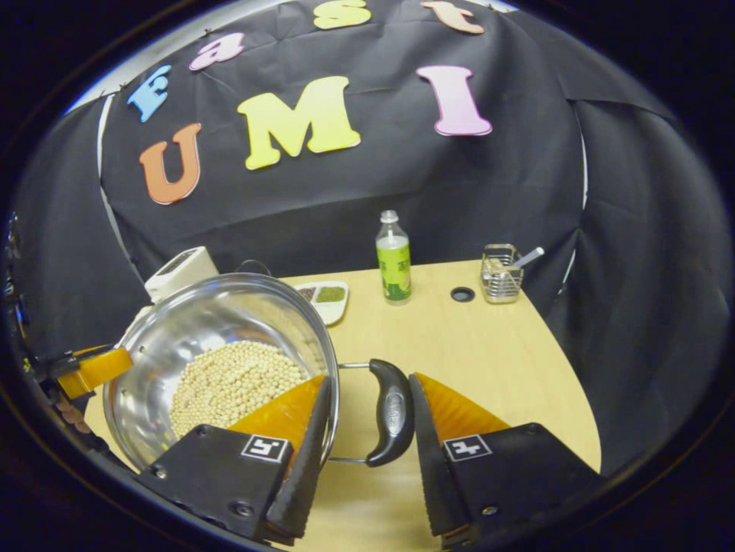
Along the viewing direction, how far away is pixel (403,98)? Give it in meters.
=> 0.520 m
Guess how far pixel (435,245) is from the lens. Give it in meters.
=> 0.749 m
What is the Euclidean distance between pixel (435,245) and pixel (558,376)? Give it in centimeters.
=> 56.3 cm
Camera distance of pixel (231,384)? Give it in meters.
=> 0.203 m
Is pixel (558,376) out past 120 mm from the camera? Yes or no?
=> Yes
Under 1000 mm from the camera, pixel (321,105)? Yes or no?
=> Yes
